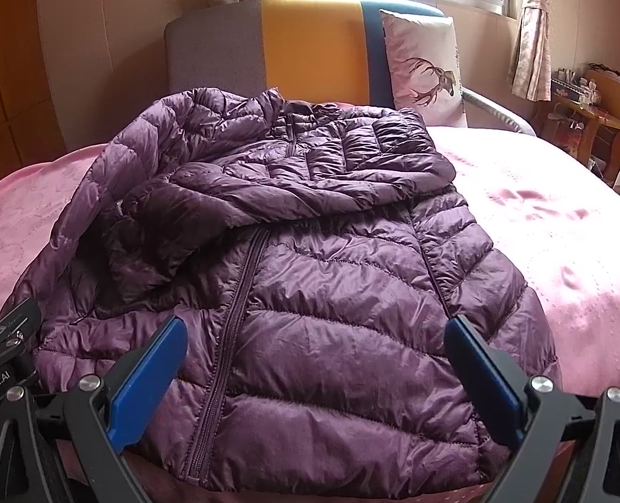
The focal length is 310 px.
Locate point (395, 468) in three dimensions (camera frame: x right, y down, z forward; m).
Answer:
(0.044, 0.116, 0.130)

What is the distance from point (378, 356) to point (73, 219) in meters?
0.251

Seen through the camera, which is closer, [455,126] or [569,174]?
[569,174]

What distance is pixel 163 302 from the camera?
0.704ft

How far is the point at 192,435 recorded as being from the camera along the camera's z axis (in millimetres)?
134

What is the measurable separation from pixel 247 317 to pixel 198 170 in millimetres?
165

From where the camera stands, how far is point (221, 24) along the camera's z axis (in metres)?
0.862

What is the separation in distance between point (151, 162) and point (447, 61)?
1076 mm

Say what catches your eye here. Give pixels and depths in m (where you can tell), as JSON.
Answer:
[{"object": "purple quilted puffer jacket", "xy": [314, 278], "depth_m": 0.215}, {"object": "cluttered wooden desk", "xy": [602, 116]}, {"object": "pink bed cover", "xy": [566, 217], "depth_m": 0.323}, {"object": "deer-print pillow", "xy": [425, 66], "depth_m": 0.889}]

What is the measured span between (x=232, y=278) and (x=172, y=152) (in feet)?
0.879

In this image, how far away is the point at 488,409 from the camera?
7.1 cm

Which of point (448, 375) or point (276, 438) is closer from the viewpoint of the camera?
point (276, 438)

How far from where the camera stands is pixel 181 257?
22.6cm

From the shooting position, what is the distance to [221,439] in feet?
0.438

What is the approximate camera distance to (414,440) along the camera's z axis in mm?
145

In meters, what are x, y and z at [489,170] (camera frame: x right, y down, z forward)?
(0.289, -0.127, 0.423)

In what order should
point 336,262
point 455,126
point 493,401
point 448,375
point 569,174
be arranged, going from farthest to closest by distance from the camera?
1. point 455,126
2. point 569,174
3. point 336,262
4. point 448,375
5. point 493,401

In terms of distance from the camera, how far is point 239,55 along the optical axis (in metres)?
0.914
